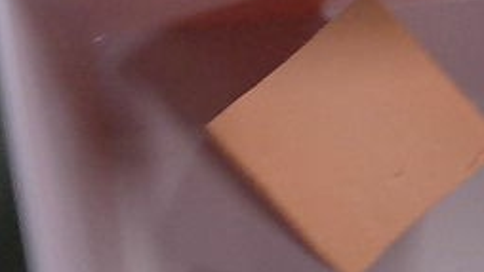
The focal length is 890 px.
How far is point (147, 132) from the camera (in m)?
0.310
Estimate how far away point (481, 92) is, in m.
0.327
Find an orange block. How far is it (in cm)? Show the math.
Pixel: (355, 134)
Endpoints: (274, 208), (435, 63)
Span in pixels = √((435 - 274)² + (208 - 63)²) = 217 px
Physical span ≈ 6.6 cm
Depth = focal length × physical span / span in pixels = 890 × 6.6 / 217 = 27.1 cm
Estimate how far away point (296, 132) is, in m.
0.259
